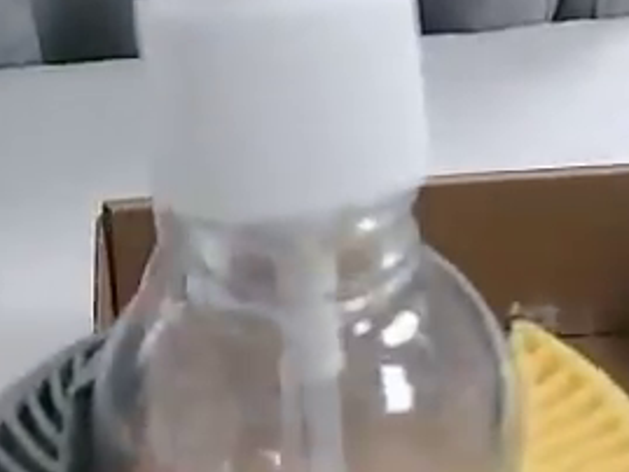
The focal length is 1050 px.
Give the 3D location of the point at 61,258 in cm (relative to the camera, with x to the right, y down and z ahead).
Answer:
(-7.6, 0.7, 31.6)

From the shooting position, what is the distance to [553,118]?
0.399 meters

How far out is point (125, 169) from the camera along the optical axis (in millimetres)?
357

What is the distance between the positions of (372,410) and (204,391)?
0.015 m

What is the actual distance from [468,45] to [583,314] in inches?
7.14

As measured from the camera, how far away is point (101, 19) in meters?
0.403

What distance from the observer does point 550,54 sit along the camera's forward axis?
44.1 centimetres

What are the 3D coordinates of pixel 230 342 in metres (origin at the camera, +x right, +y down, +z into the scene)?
(-0.008, 0.010, 0.097)

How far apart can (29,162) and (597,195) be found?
191 mm

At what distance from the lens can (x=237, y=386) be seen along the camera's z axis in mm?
97

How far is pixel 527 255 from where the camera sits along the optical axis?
10.97 inches

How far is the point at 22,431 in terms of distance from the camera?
10.4cm

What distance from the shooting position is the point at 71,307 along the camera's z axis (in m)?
0.298

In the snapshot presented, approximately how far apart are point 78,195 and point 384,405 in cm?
26.2

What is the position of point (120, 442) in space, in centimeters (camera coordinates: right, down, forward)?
(-1.9, 2.0, 10.4)

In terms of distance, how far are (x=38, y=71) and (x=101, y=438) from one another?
1.073ft

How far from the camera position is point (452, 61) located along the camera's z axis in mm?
435
